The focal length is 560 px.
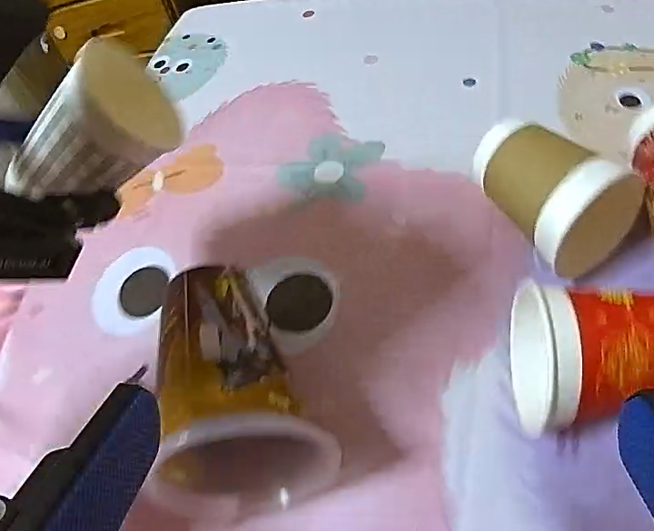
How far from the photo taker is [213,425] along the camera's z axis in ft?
0.937

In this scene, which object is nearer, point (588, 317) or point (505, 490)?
point (588, 317)

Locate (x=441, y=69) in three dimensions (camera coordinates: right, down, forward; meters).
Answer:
(0.123, -0.214, 0.573)

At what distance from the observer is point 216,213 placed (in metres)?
0.519

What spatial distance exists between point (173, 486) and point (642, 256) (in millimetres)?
405

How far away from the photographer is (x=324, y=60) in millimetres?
621

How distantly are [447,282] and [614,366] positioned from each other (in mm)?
164

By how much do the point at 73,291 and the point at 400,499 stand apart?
0.360 metres

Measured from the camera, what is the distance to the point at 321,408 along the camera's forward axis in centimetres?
39.2

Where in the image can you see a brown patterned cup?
[228,378]

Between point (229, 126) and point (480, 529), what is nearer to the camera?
point (480, 529)

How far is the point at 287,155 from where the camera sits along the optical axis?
54.1 centimetres

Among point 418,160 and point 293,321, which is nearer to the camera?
point 293,321

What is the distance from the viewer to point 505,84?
1.770 ft

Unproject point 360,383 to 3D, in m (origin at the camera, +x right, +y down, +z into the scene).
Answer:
(0.023, 0.085, 0.397)

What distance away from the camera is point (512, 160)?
39.2 centimetres

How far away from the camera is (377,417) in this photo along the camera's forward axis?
380mm

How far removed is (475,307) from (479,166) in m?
0.110
